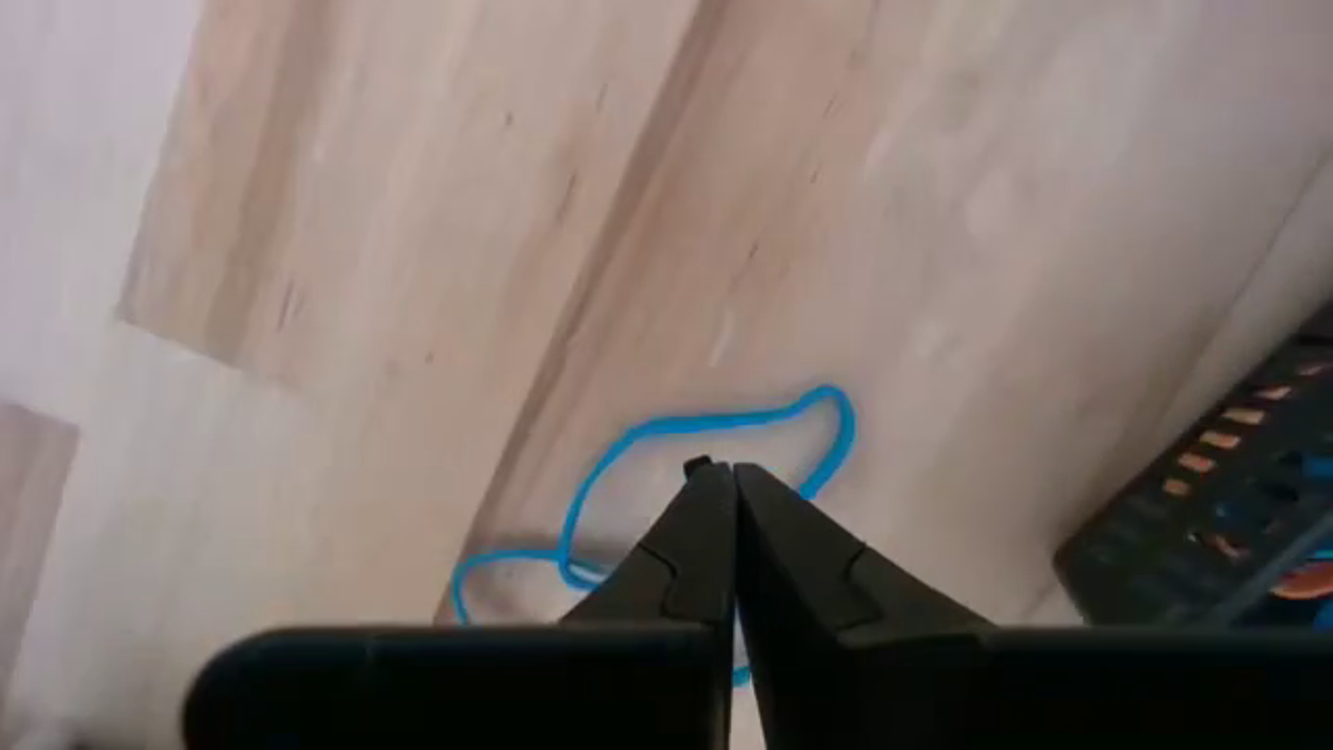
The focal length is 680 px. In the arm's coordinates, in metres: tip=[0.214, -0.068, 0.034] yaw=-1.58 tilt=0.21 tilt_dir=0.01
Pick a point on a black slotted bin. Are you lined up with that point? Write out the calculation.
Black slotted bin: pixel (1177, 559)
Going straight down, the gripper lands at: (718, 437)
Error right in the image ≈ 0.092 m
Error up in the image ≈ -0.021 m
Image right, in the arm's axes = (cos(yaw), sin(yaw)) = (cos(-1.58), sin(-1.58)) = (-0.009, -1.000)
Image up, in the arm's axes = (-sin(yaw), cos(yaw)) = (1.000, -0.009)
Move = error right × image right + error up × image up = 0.092 × (-0.009, -1.000) + (-0.021) × (1.000, -0.009) = (-0.022, -0.092) m
Goal = tip + move = (0.214, -0.068) + (-0.022, -0.092) = (0.192, -0.160) m
Length of the move = √((-0.022)² + (-0.092)²) = 0.095 m
Lined up (within 0.02 m)? 0.095 ≥ 0.02, so no
